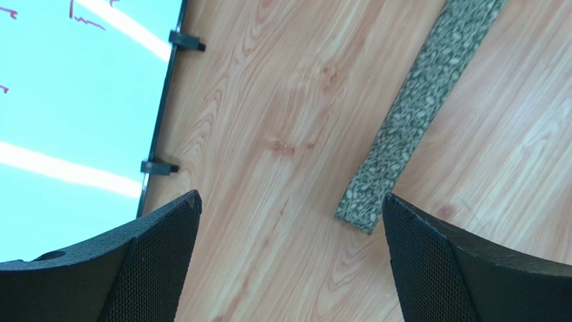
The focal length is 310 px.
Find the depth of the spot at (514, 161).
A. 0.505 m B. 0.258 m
B

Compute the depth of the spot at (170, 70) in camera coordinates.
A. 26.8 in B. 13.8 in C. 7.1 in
B

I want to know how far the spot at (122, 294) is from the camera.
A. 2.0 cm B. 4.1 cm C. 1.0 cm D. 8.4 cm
D

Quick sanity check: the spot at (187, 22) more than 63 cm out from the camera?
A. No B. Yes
A

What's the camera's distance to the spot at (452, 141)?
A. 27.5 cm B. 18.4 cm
A

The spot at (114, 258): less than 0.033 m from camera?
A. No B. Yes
A

